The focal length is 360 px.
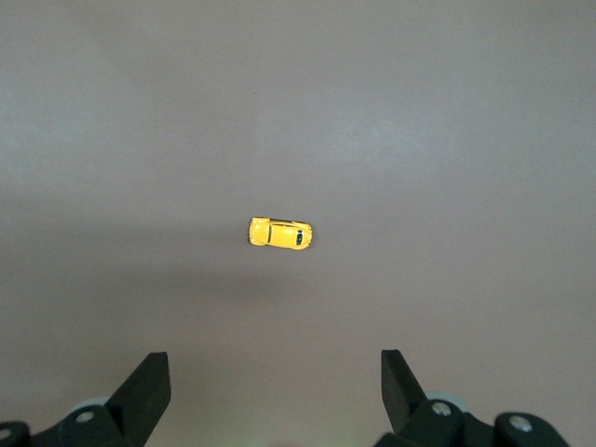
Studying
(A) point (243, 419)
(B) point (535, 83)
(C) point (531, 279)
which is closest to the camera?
(B) point (535, 83)

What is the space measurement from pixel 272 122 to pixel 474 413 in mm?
643

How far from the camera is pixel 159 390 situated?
0.458 feet

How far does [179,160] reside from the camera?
2.037 ft

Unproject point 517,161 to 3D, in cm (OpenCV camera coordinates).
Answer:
(36.3, -10.6, 59.9)

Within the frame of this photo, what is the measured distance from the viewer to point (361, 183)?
2.020 feet

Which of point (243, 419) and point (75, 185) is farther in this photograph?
point (243, 419)

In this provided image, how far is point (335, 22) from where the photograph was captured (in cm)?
57.9

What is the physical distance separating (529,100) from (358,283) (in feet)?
1.36

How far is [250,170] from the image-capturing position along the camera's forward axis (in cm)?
62.0

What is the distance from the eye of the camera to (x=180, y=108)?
23.92 inches

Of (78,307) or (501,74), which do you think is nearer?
(501,74)

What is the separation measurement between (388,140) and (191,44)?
0.36 m

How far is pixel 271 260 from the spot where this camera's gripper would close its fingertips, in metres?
0.48

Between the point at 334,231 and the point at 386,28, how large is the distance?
34.2cm

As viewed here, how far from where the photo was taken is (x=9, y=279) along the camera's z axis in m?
0.66

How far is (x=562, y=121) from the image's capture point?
587 millimetres

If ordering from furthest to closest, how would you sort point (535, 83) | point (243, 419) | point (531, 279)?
1. point (243, 419)
2. point (531, 279)
3. point (535, 83)

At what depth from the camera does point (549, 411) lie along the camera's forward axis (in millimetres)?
659

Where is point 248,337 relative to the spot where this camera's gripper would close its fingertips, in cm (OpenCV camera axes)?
(-8.5, 14.7, 49.8)

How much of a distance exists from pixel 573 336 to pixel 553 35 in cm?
51.3

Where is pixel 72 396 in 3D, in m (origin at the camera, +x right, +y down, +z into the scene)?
(-0.439, 0.330, 0.687)

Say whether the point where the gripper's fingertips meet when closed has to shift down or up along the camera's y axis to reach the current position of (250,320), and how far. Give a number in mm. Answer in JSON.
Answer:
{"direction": "down", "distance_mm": 115}

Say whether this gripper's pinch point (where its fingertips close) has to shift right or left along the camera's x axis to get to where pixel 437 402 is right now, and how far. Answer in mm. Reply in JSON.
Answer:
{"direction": "right", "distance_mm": 51}

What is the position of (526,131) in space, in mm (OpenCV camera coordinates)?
(374, -154, 591)

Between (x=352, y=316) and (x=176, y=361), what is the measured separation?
0.34 meters

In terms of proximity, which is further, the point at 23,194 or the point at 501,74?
the point at 23,194
